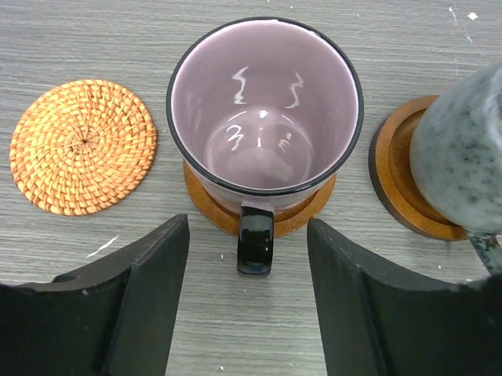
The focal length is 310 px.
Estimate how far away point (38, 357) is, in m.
0.050
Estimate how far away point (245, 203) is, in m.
0.134
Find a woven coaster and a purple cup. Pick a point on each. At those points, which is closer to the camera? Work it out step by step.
Woven coaster: at (82, 147), depth ≈ 22.4 cm
Purple cup: at (265, 110), depth ≈ 19.9 cm
Compare the depths: 19.9 < 22.4
Answer: purple cup
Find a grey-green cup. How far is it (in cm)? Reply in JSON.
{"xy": [463, 157], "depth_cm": 15.3}
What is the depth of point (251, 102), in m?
0.193
